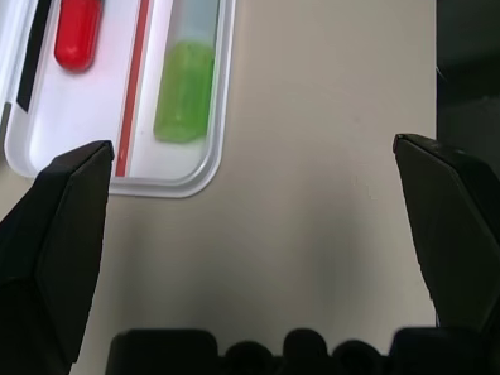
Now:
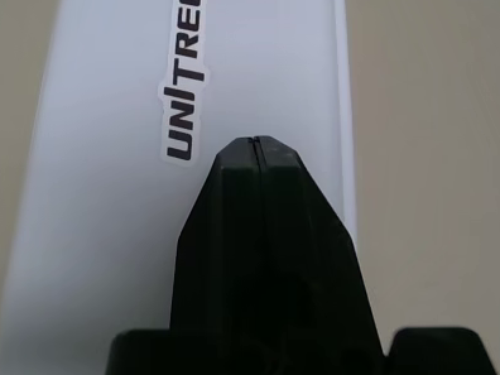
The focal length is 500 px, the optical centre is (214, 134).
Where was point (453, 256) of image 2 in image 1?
[297, 71]
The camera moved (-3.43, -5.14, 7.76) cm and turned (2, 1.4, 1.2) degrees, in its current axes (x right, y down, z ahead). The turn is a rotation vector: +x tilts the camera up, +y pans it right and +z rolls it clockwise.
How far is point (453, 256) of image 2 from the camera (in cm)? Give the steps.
Match in image 1: (297, 71)
Lens distortion: small
With the camera's turn undone = (297, 71) rotated by (-2, -1.4, -1.2) degrees = (283, 87)
Shift in x = 283 − 453 = -170 px
Pixels from centre = 283 − 214 = 69 px
Depth = (focal length × move right − pixels from centre × move ahead) / shift = (500 × (-3.43) − 69 × 7.76) / (-170) = (-1715 − 535.44) / (-170) = -2250.44 / (-170) = 13.2 cm
